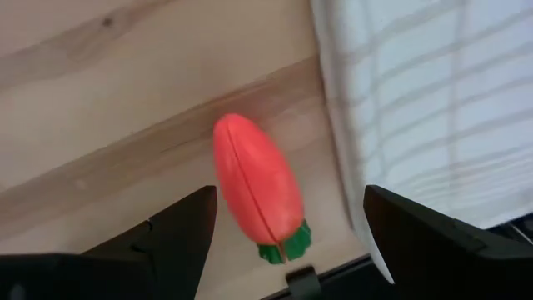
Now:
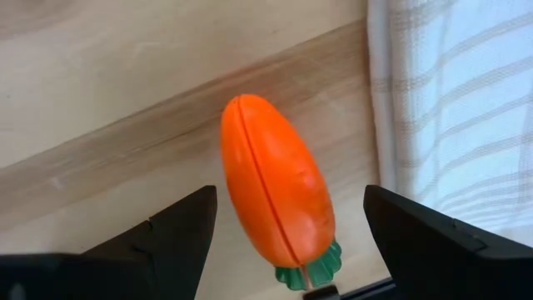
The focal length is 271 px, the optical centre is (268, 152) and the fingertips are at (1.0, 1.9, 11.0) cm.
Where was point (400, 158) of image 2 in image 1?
[353, 157]
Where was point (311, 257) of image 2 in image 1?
[286, 236]
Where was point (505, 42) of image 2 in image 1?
[423, 69]
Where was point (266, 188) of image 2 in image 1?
[249, 184]
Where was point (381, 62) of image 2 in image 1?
[332, 87]
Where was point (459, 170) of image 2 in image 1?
[401, 164]
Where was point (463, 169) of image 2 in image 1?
[405, 163]
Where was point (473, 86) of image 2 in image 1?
[403, 101]
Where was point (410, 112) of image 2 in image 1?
[355, 123]
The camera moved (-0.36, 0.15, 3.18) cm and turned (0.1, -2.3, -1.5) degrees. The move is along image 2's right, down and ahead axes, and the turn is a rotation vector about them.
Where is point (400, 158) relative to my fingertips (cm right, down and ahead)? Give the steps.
Same point in image 1: (353, 157)
Lens distortion: small
Without the rotation = (353, 157) rotated by (-0.1, 2.3, 1.5) degrees = (365, 160)
Parallax in x = 365 - 400 = -35 px
Pixels from centre = 365 - 268 = 97 px
Depth = (focal length · move right - pixels from centre · move ahead) / parallax = (271 · (-0.36) - 97 · 3.18) / (-35) = (-97.56 - 308.46) / (-35) = -406.02 / (-35) = 11.6 cm
Right of the camera = (x - centre x) · depth / focal length = (400 - 268) · 11.6 / 271 = 5.7 cm
Down from the camera = (y - centre y) · depth / focal length = (158 - 152) · 11.6 / 271 = 0.3 cm
From the fingertips = (right, down, depth) - fingertips = (5.7, 0.3, 11.6) - (1.0, 1.9, 11.0) = (4.7, -1.6, 0.6) cm
Between the fingers? maybe
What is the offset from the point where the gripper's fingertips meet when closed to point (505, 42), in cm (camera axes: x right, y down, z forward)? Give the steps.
Same point in image 1: (423, 69)
Lens distortion: small
Without the rotation = (423, 69) rotated by (-0.1, 2.3, 1.5) degrees = (440, 72)
Parallax in x = 440 - 505 = -65 px
Pixels from centre = 440 - 268 = 172 px
Depth = (focal length · move right - pixels from centre · move ahead) / parallax = (271 · (-0.36) - 172 · 3.18) / (-65) = (-97.56 - 546.96) / (-65) = -644.52 / (-65) = 9.9 cm
Right of the camera = (x - centre x) · depth / focal length = (505 - 268) · 9.9 / 271 = 8.7 cm
Down from the camera = (y - centre y) · depth / focal length = (42 - 152) · 9.9 / 271 = -4.0 cm
From the fingertips = (right, down, depth) - fingertips = (8.7, -4.0, 9.9) - (1.0, 1.9, 11.0) = (7.7, -5.9, -1.1) cm
Between the fingers? no
